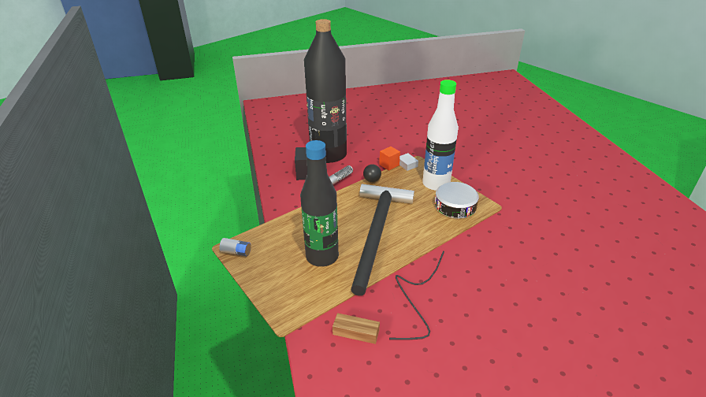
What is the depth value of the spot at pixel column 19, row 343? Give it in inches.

25.3 in

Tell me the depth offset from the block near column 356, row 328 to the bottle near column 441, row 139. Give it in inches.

9.2 in

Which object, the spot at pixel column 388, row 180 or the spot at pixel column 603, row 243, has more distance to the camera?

The spot at pixel column 388, row 180

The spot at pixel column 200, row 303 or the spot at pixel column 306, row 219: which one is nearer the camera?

The spot at pixel column 306, row 219

